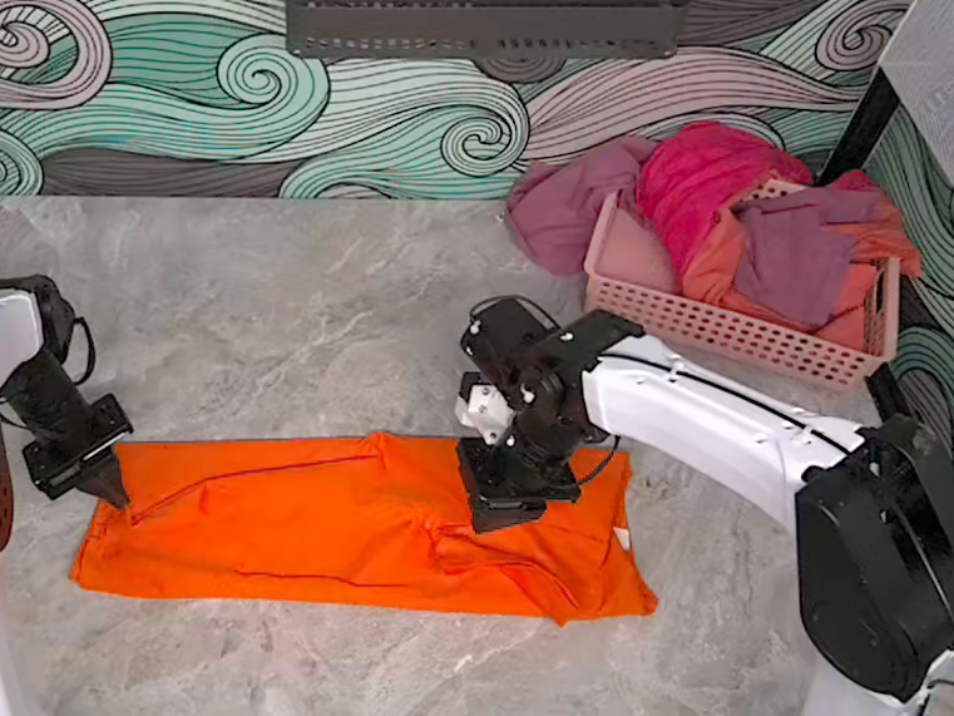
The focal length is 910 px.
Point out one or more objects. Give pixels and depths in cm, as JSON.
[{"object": "magenta pink t-shirt", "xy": [690, 174], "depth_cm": 110.6}, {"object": "coral salmon t-shirt", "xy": [710, 272], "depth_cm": 108.9}]
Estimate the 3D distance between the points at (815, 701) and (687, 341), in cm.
53.8
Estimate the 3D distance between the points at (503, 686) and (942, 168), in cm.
65.7
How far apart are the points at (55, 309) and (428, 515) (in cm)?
41.9
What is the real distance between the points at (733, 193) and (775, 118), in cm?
17.4
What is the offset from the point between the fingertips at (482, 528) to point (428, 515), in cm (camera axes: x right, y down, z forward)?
-4.6, 0.3, 5.7
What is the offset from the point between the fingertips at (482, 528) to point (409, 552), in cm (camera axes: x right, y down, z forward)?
-6.6, 3.6, 4.4
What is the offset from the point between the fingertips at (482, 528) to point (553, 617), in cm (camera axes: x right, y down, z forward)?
6.6, 8.1, -1.0
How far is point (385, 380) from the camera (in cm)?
106.1
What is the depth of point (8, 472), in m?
0.597
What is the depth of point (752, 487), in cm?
54.4
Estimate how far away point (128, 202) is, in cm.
124.1
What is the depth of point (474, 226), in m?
1.219
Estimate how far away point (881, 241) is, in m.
1.077
